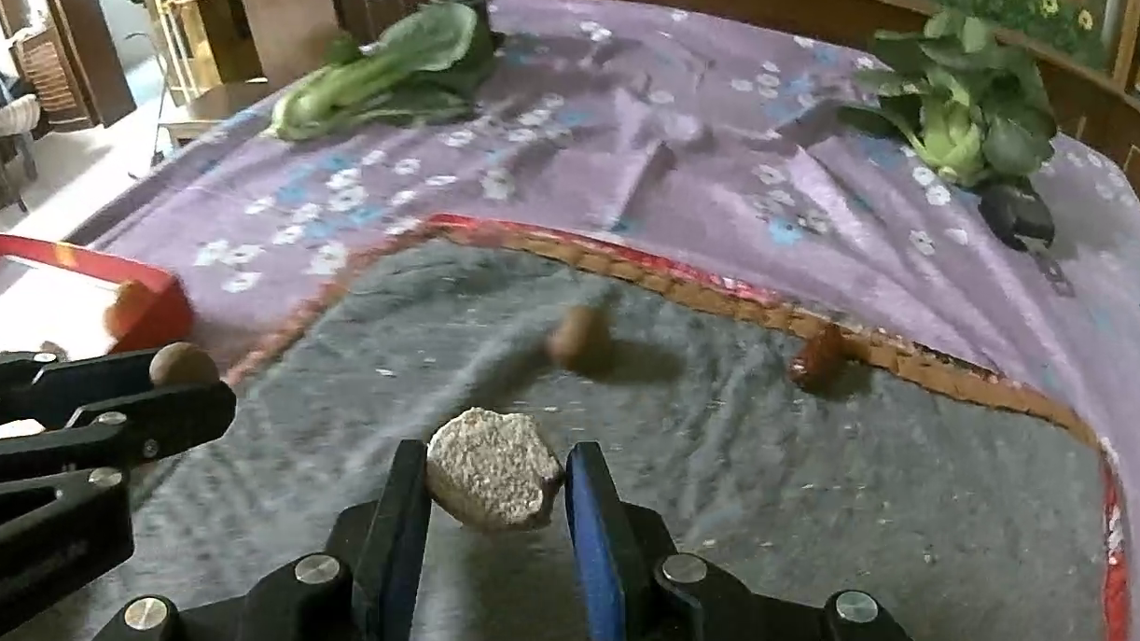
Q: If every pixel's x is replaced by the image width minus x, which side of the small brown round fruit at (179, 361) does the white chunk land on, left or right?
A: left
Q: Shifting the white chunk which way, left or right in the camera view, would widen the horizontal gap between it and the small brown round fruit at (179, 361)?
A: right
